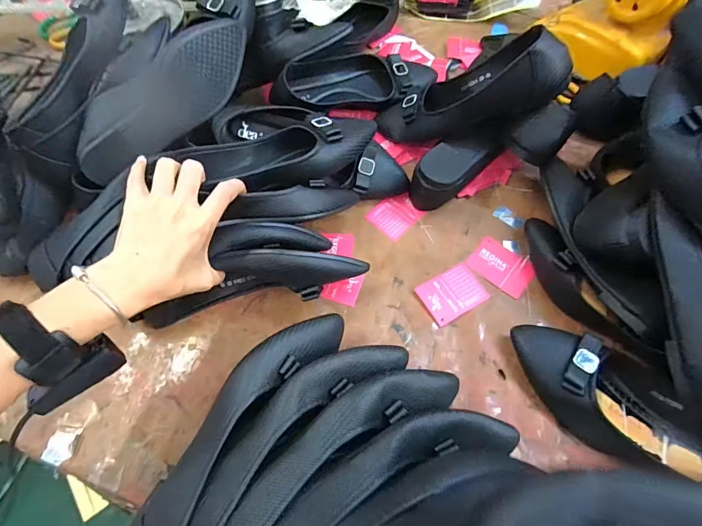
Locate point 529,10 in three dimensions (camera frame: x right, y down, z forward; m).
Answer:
(0.320, -0.452, 0.691)

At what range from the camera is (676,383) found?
328 mm

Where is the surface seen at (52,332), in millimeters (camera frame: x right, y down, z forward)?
(-215, 50, 278)

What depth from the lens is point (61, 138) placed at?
456mm

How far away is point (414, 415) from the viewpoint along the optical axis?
0.336m

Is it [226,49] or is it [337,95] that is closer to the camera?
[226,49]

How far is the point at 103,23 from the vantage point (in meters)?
0.449

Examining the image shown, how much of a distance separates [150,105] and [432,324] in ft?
1.344

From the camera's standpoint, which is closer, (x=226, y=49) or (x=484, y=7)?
(x=226, y=49)

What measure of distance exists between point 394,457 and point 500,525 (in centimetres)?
10.9

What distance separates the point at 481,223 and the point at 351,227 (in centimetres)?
17.1

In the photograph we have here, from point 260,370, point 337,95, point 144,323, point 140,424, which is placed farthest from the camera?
point 337,95

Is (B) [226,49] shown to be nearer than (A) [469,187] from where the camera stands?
Yes

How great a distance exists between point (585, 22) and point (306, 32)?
0.441 m

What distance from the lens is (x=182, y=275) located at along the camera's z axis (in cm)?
34.6

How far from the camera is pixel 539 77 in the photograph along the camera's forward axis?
424 mm

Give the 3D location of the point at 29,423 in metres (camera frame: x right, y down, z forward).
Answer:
(-0.325, 0.163, 0.390)

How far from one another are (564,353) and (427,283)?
15.9cm

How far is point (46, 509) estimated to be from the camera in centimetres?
43.6

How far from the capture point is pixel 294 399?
0.334 meters

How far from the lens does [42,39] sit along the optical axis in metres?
0.697

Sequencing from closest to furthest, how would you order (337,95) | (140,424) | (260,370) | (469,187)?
1. (260,370)
2. (140,424)
3. (469,187)
4. (337,95)

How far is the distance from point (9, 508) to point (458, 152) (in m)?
0.646
